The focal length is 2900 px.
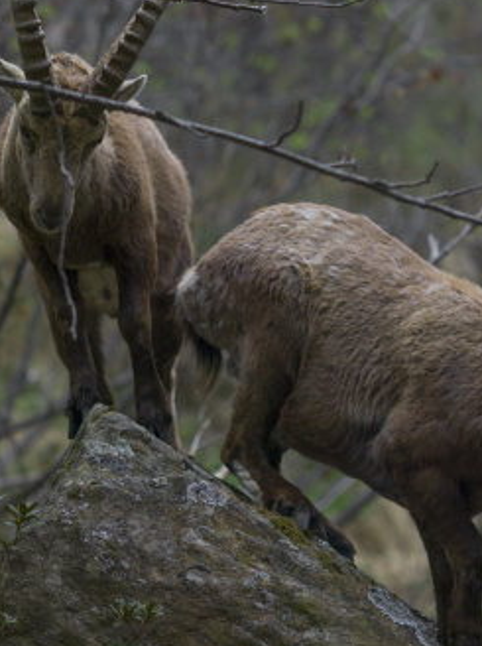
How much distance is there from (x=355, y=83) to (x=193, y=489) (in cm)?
1280

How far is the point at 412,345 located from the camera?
11707 millimetres

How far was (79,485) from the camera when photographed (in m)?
10.1

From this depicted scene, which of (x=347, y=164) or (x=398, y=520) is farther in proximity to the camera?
(x=398, y=520)

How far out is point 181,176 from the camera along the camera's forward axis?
1336 centimetres

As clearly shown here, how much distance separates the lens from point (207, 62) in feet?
80.4

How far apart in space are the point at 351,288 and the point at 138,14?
5.37 ft

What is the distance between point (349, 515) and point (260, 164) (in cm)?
399

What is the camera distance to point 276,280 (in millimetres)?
12001

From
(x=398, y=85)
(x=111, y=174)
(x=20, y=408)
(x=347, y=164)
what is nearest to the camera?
(x=347, y=164)

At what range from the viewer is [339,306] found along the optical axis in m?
12.0

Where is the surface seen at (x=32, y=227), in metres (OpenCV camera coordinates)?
(-0.84, -0.38, 11.67)

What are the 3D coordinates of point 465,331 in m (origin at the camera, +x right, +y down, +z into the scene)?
(0.91, 0.04, 11.73)

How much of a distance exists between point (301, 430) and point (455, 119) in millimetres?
34091

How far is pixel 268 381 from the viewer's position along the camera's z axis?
1182cm

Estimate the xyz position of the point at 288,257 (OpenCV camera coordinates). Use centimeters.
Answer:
(20, -28, 1214)

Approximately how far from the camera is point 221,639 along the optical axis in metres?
9.70

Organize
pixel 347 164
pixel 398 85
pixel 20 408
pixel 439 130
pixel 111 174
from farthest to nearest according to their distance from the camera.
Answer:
pixel 439 130, pixel 20 408, pixel 398 85, pixel 111 174, pixel 347 164

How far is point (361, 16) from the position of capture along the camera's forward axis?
2754 cm

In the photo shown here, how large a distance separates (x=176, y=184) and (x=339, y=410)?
71.4 inches

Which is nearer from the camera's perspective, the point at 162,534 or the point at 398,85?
the point at 162,534

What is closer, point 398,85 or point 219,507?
point 219,507

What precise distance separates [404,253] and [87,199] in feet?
5.67
